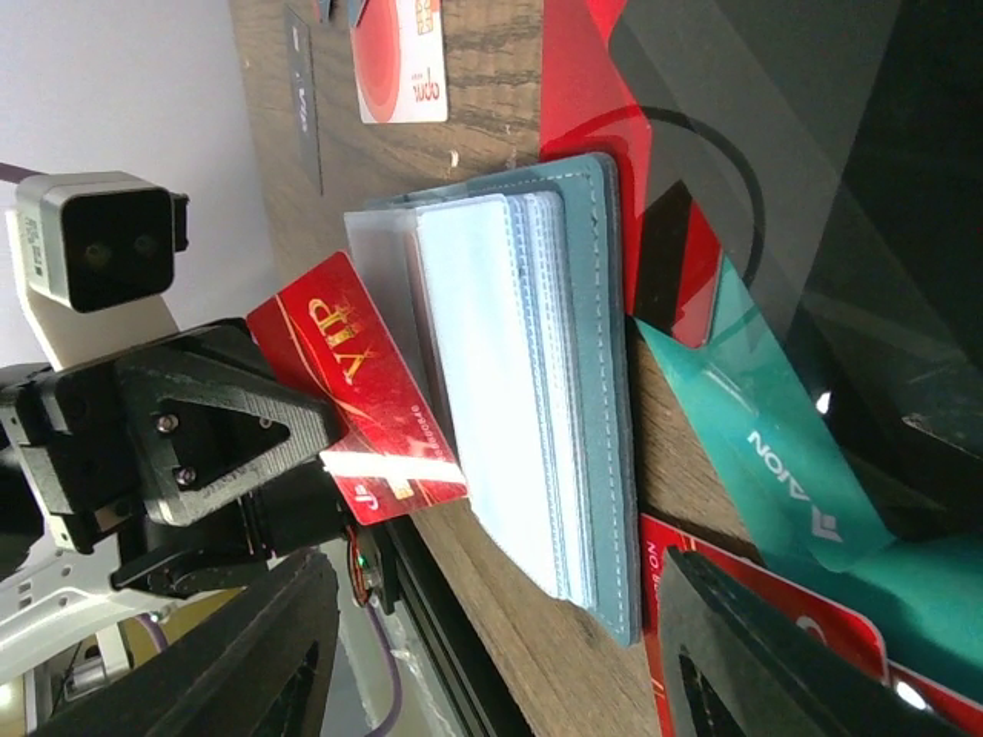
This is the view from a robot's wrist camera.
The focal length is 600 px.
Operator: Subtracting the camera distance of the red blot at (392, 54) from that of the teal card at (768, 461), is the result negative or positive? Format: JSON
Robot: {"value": "negative"}
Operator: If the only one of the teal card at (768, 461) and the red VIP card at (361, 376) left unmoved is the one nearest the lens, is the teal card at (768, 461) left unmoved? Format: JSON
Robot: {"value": "yes"}
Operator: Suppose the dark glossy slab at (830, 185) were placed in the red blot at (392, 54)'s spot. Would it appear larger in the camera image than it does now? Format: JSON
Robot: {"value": "no"}
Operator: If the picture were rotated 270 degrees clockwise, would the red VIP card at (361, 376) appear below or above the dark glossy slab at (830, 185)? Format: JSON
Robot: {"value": "below"}
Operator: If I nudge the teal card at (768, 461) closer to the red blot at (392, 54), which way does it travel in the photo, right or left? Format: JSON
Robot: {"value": "left"}
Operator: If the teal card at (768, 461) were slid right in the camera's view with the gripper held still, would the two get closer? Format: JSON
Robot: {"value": "no"}
